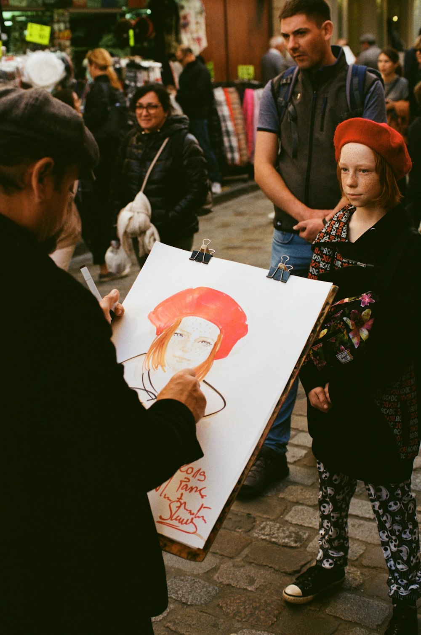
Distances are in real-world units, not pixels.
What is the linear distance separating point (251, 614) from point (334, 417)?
850 millimetres

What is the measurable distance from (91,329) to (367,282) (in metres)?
1.12

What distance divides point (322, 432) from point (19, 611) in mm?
1190

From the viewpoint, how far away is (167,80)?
10.7 meters

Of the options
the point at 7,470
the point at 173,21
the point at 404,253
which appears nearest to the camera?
the point at 7,470

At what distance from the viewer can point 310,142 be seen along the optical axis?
3111 millimetres

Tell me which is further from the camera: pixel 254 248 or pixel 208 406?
pixel 254 248

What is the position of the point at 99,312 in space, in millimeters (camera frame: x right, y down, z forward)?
(-207, -9, 1256)

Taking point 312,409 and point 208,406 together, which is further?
point 312,409

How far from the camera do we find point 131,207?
4.51 metres

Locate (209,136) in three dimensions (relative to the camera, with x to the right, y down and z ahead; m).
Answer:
(-0.02, -2.94, 10.90)

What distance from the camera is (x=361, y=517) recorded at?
299cm

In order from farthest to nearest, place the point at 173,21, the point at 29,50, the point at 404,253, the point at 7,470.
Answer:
the point at 173,21 → the point at 29,50 → the point at 404,253 → the point at 7,470

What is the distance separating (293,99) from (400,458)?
1823 mm

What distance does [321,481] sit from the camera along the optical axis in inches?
94.4

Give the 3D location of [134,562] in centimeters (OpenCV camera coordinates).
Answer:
(-16, 50, 137)

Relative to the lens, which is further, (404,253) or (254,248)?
(254,248)

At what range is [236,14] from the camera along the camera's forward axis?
12.7 m

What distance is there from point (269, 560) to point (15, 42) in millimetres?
7519

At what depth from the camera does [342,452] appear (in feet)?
7.16

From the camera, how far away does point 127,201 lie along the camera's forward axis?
4.93 meters

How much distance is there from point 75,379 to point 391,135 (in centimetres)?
138

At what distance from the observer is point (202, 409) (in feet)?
4.91
